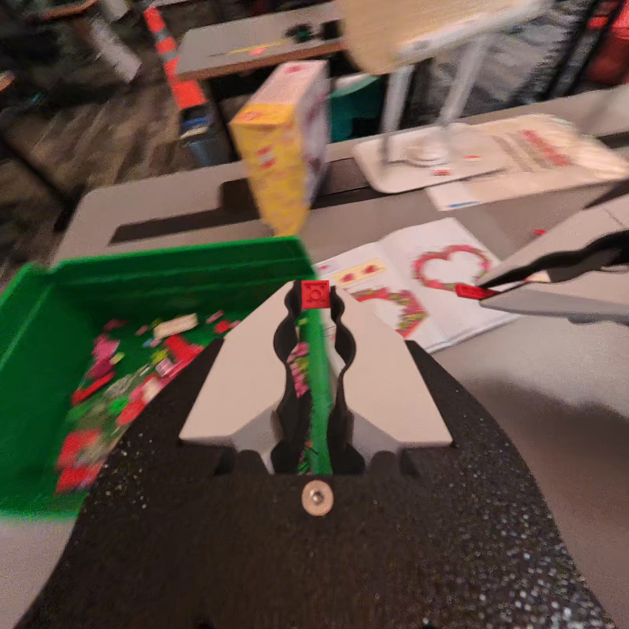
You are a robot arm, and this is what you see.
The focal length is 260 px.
hey which is further back, point (49, 420) or point (47, 38)
Point (47, 38).
Tell me the distance from the viewpoint to point (176, 339). Use m.
0.310 m.
How far away does point (376, 141) sit from the point where this was shot (m)?
0.503 m.
What's the depth of point (556, 257) in this frame (m)?
0.149 m.
Find the depth of point (419, 227). Use m.
0.372 m.
what is distance of point (570, 539) to the camera
Use m.
0.197 m.
